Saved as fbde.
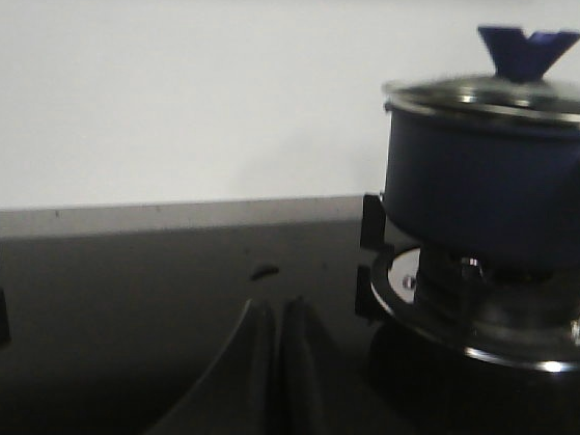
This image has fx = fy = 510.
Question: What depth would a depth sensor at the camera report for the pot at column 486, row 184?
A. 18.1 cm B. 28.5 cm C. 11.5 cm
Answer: B

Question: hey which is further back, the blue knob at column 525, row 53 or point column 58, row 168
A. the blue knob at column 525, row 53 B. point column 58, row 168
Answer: B

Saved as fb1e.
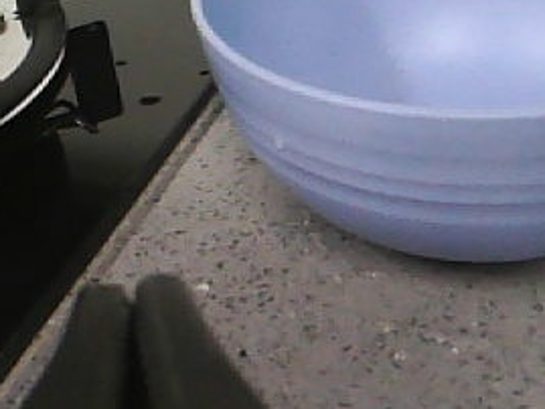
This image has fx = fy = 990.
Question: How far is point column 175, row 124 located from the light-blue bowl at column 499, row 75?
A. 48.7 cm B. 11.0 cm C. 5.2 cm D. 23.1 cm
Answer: B

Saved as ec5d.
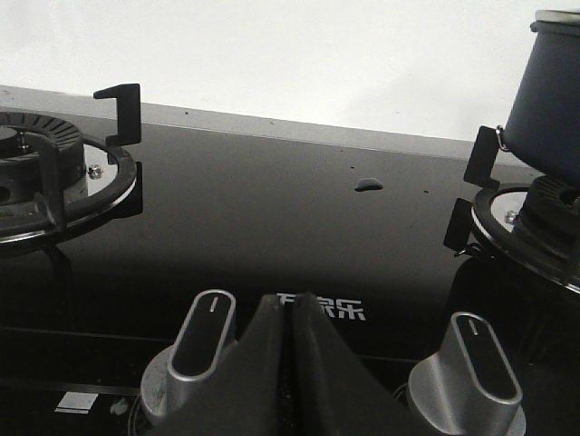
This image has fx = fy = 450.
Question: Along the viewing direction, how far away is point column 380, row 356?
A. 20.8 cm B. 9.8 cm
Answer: A

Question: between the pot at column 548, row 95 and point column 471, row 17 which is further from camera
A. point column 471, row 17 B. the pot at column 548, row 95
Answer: A

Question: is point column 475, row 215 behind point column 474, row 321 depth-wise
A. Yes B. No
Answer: A

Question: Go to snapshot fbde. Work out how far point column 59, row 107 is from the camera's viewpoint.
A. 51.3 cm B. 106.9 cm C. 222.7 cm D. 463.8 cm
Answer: A

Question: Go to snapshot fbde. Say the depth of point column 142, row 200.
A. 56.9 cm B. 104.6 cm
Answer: A

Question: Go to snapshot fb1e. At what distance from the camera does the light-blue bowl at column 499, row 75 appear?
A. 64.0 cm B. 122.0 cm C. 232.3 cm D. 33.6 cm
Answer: D

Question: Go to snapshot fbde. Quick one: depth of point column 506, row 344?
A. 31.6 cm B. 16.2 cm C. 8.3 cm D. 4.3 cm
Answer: A

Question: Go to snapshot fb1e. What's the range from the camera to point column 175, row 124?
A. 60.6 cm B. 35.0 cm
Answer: B

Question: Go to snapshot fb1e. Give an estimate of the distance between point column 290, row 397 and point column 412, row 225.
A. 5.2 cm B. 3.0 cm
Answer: A

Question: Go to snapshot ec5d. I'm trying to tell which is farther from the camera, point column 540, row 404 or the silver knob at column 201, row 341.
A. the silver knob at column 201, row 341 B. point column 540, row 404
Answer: B

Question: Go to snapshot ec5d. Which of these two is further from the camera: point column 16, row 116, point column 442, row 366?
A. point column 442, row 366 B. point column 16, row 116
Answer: B

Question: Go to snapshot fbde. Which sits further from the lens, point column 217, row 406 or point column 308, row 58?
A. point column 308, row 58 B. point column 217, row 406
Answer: A

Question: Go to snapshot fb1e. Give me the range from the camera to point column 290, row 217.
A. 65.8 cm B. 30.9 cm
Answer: B

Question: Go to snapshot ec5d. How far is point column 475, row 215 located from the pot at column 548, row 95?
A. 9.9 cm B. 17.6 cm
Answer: A

